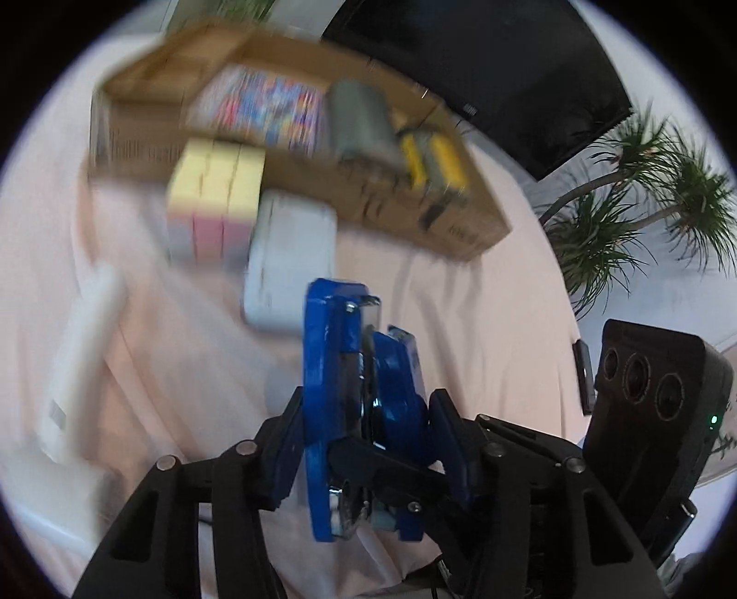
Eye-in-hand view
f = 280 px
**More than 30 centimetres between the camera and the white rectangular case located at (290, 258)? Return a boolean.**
false

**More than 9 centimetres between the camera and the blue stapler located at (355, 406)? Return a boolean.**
true

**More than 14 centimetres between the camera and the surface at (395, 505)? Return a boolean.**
false

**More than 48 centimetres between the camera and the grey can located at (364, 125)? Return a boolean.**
false

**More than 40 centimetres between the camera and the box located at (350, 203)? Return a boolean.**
false

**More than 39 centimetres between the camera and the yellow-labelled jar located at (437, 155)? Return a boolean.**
false

